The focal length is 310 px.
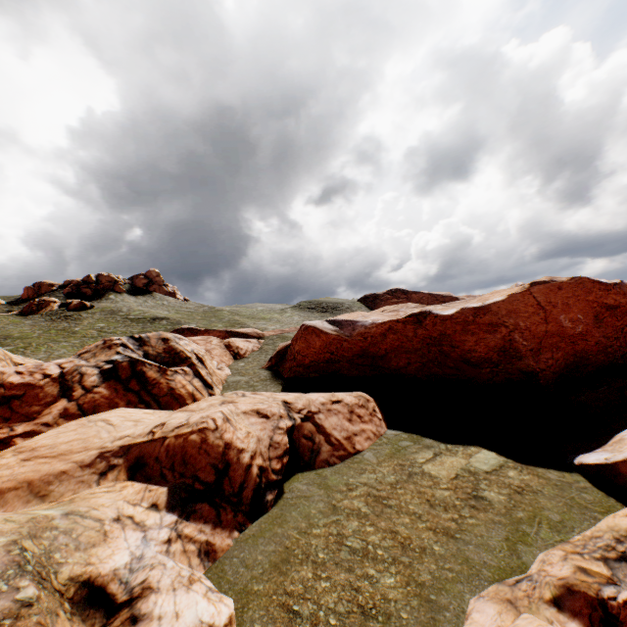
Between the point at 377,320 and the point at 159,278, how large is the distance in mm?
67385

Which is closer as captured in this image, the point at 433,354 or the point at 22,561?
the point at 22,561

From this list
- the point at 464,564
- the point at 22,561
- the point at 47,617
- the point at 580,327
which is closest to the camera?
the point at 47,617

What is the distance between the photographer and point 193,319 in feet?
198

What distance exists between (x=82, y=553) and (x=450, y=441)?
59.0 ft

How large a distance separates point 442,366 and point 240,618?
2360cm

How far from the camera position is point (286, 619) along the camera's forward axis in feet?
30.0

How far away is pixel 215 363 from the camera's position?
113 ft

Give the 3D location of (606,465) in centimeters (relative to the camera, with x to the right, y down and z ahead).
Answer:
(1372, 712, 1466)

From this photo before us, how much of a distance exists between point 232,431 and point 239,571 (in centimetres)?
524

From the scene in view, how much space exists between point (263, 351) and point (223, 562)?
30762 mm

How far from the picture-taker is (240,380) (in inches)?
1223

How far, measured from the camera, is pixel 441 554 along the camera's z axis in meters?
11.4

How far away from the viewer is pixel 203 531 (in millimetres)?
11422

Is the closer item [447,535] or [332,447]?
[447,535]

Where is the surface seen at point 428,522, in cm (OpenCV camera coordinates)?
(474, 862, 1291)

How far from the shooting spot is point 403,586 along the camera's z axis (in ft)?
33.6

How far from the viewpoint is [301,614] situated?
30.5 feet

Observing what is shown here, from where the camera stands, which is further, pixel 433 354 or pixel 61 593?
pixel 433 354

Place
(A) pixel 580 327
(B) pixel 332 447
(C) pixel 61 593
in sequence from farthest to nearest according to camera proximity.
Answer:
(A) pixel 580 327
(B) pixel 332 447
(C) pixel 61 593

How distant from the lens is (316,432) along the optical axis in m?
18.0

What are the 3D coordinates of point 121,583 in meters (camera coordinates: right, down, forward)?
(-5.36, 7.55, 8.77)

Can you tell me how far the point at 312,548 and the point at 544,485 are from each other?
11.5 meters
